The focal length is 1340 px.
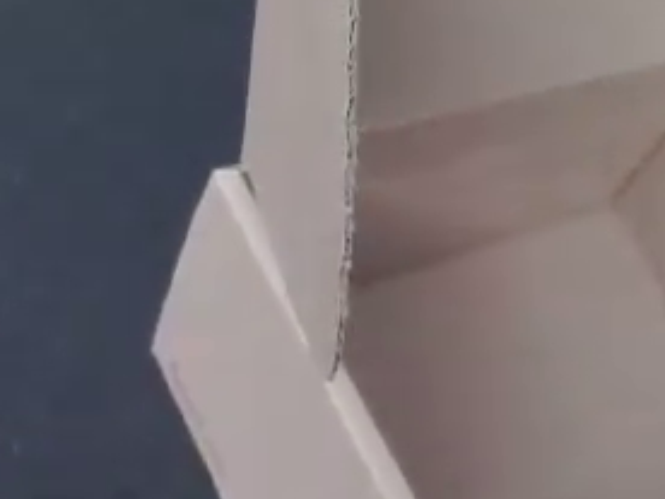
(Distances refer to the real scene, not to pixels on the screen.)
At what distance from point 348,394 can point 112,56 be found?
7.29 inches

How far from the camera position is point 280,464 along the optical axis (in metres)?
0.308

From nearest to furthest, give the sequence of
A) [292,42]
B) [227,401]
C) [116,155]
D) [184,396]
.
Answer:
[292,42]
[227,401]
[184,396]
[116,155]

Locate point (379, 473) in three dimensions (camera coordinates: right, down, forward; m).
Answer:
(0.010, 0.045, 0.267)

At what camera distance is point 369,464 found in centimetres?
26.8

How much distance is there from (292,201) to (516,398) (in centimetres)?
15.7

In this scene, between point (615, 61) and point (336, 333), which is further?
point (615, 61)

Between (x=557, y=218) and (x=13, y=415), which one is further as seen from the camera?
(x=557, y=218)

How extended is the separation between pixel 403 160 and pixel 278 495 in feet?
0.297

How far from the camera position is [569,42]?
13.08 inches

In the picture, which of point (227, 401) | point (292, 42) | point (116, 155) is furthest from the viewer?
point (116, 155)

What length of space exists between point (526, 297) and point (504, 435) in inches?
1.93

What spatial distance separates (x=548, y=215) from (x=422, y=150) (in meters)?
0.094

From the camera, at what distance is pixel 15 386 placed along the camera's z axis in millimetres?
350

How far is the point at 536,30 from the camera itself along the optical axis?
0.324 m

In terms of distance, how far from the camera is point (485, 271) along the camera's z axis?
0.413m

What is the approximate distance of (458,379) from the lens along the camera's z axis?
0.389m

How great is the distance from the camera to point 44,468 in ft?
1.116

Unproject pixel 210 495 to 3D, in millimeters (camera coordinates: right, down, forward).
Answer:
(-32, 65, 350)

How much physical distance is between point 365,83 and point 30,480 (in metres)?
0.134

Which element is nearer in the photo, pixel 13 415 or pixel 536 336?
pixel 13 415

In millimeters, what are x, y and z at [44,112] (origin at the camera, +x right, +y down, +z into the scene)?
(-88, -43, 399)

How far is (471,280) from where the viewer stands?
40.9 centimetres
